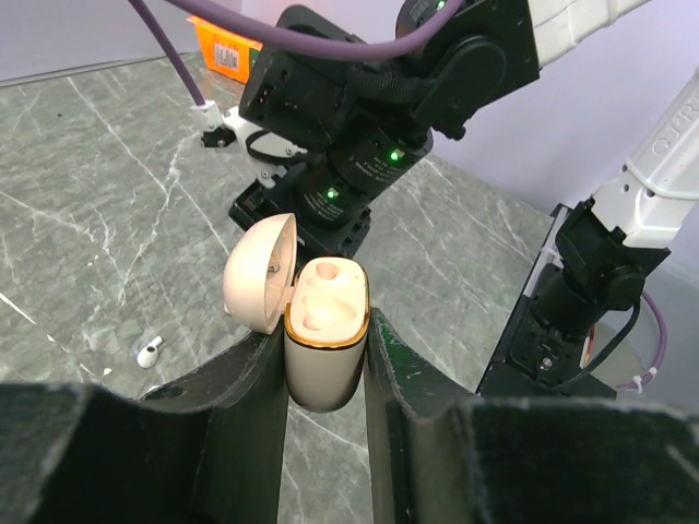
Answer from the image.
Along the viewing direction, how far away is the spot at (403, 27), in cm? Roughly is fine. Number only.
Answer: 25
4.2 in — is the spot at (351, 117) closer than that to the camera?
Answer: No
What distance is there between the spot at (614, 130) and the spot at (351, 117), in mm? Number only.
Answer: 535
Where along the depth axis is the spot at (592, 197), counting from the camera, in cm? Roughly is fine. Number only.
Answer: 40
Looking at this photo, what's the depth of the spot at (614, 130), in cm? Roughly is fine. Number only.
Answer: 61
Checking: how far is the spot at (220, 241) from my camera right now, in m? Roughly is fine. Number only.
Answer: 0.46
